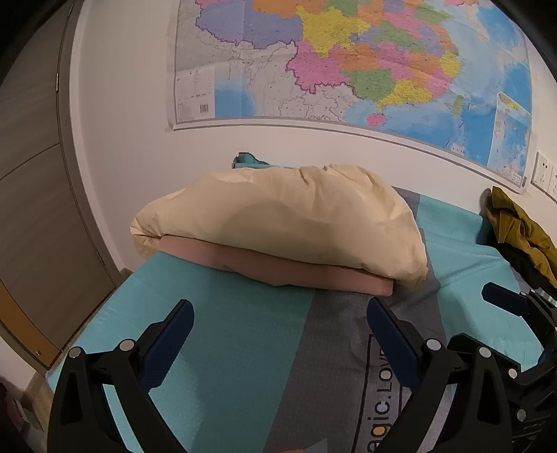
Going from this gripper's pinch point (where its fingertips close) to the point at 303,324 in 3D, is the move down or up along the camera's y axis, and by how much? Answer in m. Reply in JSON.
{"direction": "down", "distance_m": 0.048}

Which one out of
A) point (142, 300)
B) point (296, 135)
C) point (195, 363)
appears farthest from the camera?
point (296, 135)

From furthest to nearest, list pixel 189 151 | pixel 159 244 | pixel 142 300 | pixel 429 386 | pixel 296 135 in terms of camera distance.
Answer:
pixel 189 151 → pixel 296 135 → pixel 159 244 → pixel 142 300 → pixel 429 386

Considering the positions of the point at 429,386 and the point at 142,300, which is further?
the point at 142,300

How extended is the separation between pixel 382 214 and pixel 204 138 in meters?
0.426

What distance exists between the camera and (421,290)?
0.219 m

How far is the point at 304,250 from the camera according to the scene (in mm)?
211

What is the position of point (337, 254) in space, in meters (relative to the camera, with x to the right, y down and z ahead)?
(0.059, 0.016, 0.204)

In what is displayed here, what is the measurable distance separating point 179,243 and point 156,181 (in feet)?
1.413

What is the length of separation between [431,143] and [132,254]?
1163 mm

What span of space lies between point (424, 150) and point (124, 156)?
84.6cm

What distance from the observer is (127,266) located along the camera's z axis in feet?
3.065

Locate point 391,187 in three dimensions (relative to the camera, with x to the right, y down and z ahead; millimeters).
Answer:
(180, -81, 299)

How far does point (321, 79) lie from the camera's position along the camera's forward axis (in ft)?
1.036

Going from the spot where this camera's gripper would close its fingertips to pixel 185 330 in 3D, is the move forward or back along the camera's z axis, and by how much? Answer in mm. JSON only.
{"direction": "back", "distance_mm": 41}

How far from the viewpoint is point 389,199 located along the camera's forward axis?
281 mm

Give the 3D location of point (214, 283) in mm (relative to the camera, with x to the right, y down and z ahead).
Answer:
(-72, 51, 229)

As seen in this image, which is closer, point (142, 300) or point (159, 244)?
point (142, 300)

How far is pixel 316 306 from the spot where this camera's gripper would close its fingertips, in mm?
96

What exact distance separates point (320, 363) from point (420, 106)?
44.2 centimetres

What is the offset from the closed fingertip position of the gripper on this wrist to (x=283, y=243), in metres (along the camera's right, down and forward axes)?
(0.005, -0.030, 0.082)

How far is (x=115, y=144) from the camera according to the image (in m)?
0.523

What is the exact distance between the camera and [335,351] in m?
0.167

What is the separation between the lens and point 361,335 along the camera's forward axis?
0.178 metres

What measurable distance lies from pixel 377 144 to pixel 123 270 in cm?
129.8

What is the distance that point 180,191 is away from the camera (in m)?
0.295

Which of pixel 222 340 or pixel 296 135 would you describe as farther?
pixel 296 135
